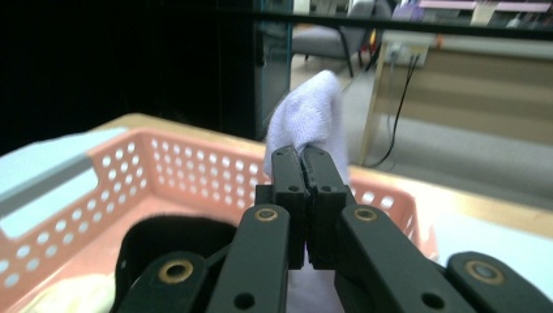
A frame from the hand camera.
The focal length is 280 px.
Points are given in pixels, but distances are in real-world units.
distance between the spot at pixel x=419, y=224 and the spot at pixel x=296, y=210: 14 cm
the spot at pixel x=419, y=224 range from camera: 19 cm
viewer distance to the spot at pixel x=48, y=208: 33 cm
